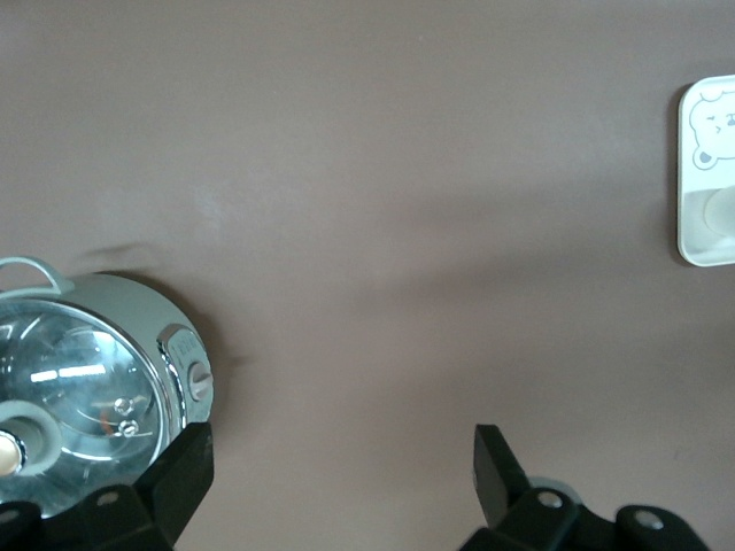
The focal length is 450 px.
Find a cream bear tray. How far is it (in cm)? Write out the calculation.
Location: (708, 103)
Endpoints: (706, 79), (706, 265)
Size in pixels = 265 - 79 = 186 px
Physical size: about 21.9 cm
Distance = focal length * physical size / size in pixels = 450 * 21.9 / 186 = 53.0 cm
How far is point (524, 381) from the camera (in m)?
0.571
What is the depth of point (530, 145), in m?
0.526
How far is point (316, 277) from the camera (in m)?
0.541
